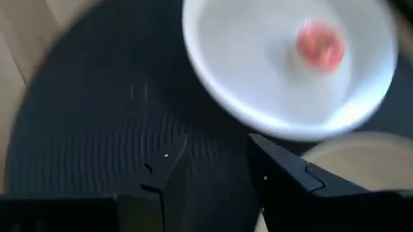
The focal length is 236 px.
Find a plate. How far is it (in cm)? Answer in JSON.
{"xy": [282, 94], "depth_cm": 19.5}
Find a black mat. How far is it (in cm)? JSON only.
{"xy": [87, 138], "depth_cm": 18.2}
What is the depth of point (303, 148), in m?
0.195
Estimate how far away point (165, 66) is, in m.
0.205
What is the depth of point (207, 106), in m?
0.199
